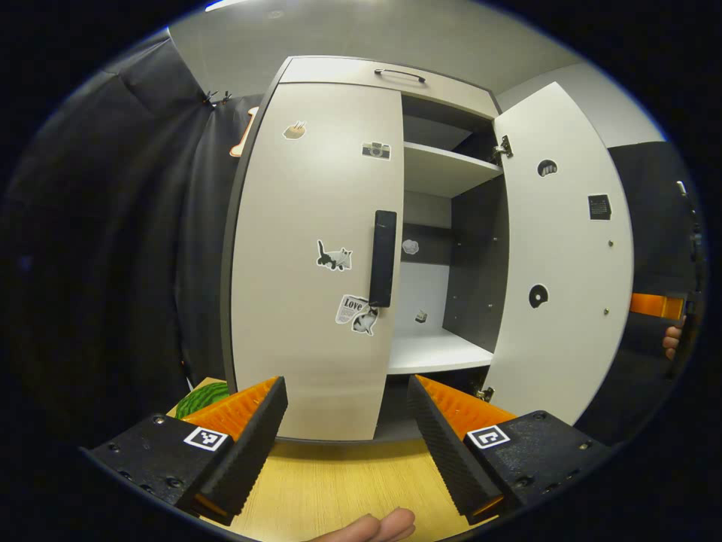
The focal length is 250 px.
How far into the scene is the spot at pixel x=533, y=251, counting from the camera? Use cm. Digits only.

35.5

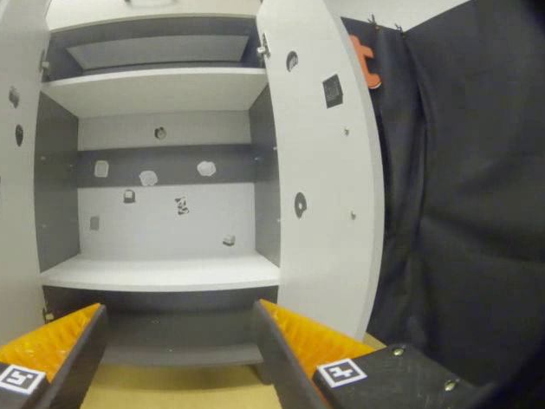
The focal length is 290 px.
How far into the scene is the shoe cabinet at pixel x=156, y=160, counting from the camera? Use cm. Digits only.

73.0

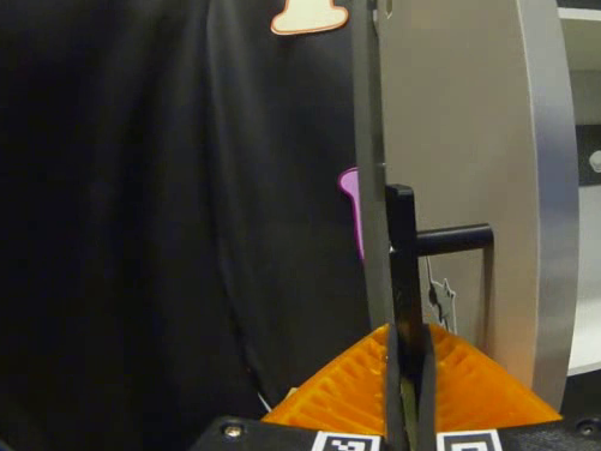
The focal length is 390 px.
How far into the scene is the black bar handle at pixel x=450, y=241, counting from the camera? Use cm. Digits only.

13.8

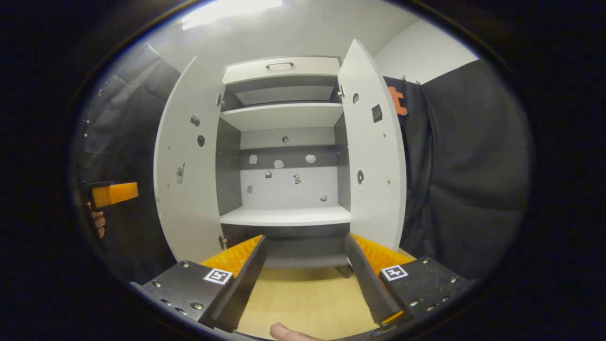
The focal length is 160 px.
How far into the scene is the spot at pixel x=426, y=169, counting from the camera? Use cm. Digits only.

84.7

